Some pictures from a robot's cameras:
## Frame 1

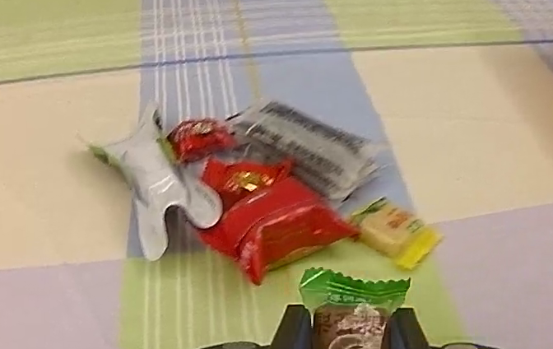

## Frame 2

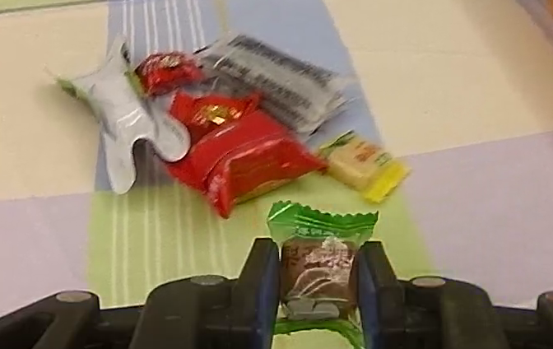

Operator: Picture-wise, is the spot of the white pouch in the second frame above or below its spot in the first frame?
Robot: above
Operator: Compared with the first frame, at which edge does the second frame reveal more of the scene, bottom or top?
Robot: bottom
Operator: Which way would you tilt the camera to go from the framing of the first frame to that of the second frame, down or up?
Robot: down
